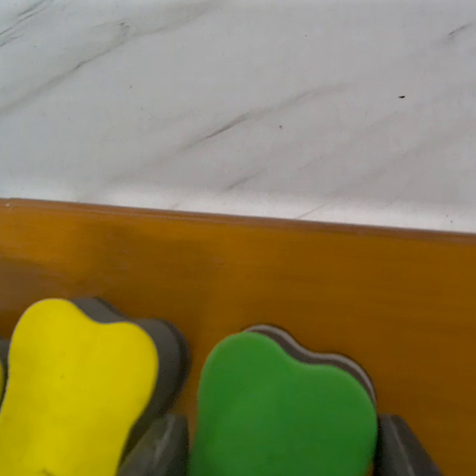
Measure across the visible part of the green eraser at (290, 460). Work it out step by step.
Real size ≈ 3.3 cm
Endpoints: (192, 448), (366, 470)
Apparent size = sqrt((366 - 192)^2 + (470 - 448)^2) = 175 px
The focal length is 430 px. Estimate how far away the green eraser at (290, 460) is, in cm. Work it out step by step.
Distance from the camera = focal length * real size / apparent size = 430 * 3.3 / 175 = 8.1 cm
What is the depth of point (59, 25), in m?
0.320
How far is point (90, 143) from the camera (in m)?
0.298
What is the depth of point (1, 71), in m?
0.321
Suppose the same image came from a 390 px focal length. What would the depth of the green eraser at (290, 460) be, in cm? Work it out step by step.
Distance from the camera = focal length * real size / apparent size = 390 * 3.3 / 175 = 7.4 cm
